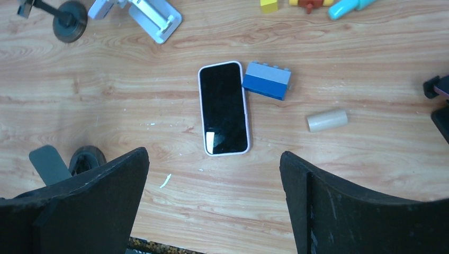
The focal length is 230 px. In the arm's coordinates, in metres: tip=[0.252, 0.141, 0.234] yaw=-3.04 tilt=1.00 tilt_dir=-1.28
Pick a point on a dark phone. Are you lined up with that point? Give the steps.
Dark phone: pixel (222, 92)
Spot straight below the gripper: (260, 149)
Offset right in the picture ≈ -0.057 m
Offset up in the picture ≈ 0.092 m
Picture right, in the arm's axes = (cos(yaw), sin(yaw)) = (cos(-3.04), sin(-3.04)) = (-0.995, -0.101)
Picture up, in the arm's axes = (-sin(yaw), cos(yaw)) = (0.101, -0.995)
Move = offset right × picture right + offset up × picture up = -0.057 × (-0.995, -0.101) + 0.092 × (0.101, -0.995) = (0.066, -0.086) m
Goal = tip + move = (0.252, 0.141) + (0.066, -0.086) = (0.318, 0.055) m
Length of the move = √(0.066² + (-0.086)²) = 0.108 m
Lined up (within 0.02 m)? 0.108 ≥ 0.02, so no
